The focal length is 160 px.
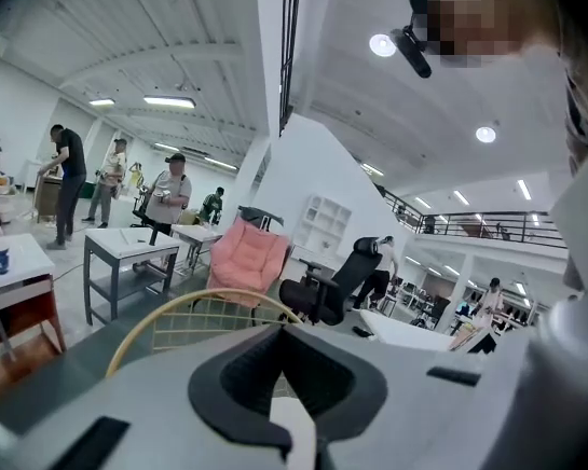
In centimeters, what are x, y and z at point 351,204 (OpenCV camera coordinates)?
(131.5, -71.3, 363.2)

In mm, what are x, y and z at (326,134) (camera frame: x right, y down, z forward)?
(788, -2399, 3529)

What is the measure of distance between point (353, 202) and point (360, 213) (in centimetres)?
33.0

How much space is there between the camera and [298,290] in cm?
133.2

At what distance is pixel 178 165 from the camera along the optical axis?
1686mm

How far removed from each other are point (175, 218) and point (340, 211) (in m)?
3.121

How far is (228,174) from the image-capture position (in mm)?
4613

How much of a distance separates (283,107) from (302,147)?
1020 millimetres

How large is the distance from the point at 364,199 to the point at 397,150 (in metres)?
4.552

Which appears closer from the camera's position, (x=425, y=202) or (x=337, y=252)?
(x=337, y=252)

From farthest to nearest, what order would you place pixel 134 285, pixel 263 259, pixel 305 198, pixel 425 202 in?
pixel 425 202 → pixel 305 198 → pixel 263 259 → pixel 134 285

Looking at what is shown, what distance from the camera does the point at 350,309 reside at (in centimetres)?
288.5

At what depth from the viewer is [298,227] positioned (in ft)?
11.415

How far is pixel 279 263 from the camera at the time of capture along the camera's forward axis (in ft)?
4.977

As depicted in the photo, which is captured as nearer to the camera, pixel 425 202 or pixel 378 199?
pixel 378 199

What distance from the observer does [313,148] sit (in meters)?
3.505

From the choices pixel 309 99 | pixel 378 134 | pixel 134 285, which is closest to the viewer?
pixel 134 285

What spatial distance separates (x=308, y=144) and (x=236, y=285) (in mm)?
3465

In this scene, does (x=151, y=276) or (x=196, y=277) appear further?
(x=196, y=277)

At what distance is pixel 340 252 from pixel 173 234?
321.4cm

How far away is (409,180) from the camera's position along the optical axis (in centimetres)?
725.0

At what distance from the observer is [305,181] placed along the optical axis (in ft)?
11.514

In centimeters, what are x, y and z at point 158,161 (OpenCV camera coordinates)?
(-441.9, -254.2, 410.1)
